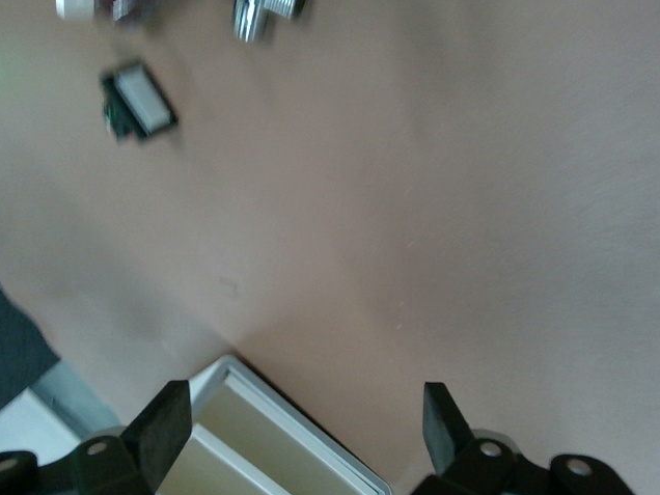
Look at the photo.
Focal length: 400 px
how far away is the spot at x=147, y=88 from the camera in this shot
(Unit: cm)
29.9 cm
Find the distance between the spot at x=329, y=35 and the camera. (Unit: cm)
23.3 cm
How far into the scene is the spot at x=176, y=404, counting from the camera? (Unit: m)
0.137 m
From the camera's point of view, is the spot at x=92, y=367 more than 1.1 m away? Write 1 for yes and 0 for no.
0
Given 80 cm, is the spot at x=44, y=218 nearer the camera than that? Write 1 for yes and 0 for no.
1
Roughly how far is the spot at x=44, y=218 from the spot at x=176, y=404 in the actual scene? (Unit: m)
0.453 m
